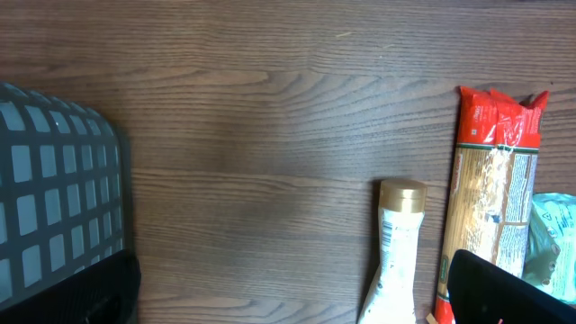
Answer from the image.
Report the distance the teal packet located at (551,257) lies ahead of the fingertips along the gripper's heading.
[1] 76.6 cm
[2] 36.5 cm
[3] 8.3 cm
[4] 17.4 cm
4
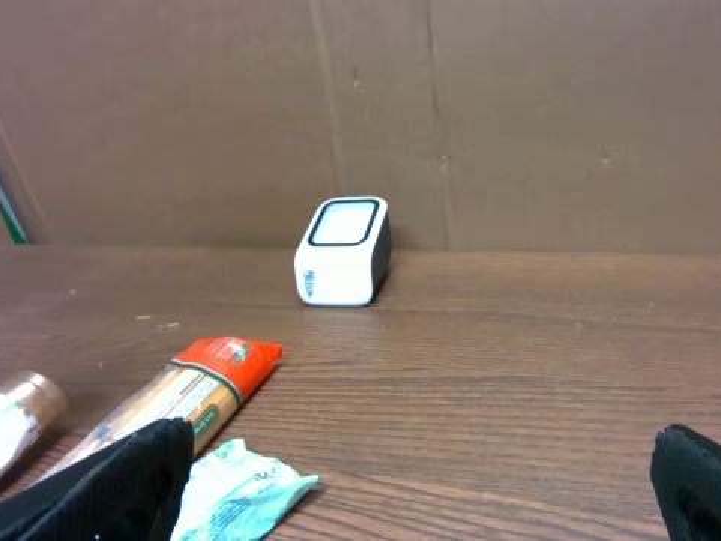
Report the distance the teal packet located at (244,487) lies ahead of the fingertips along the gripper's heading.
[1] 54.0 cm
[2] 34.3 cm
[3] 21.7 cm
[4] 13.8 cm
4
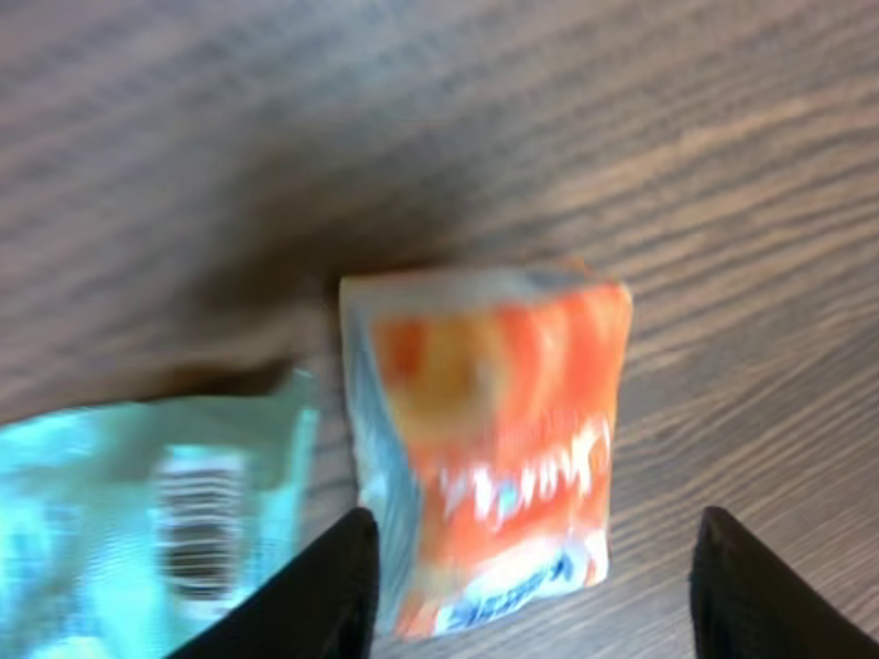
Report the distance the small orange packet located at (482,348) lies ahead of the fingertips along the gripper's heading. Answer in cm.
2.8 cm.
